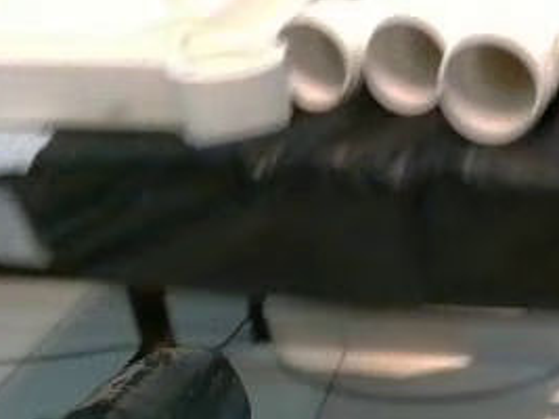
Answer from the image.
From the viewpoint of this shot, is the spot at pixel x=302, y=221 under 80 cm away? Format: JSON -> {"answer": true}
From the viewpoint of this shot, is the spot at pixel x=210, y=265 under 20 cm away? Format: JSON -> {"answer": false}
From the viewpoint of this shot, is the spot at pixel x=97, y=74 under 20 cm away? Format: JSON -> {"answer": false}
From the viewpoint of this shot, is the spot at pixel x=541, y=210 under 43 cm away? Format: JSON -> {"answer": true}
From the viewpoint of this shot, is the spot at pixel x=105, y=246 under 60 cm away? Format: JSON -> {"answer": true}
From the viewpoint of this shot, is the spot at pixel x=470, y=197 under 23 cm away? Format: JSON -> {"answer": false}
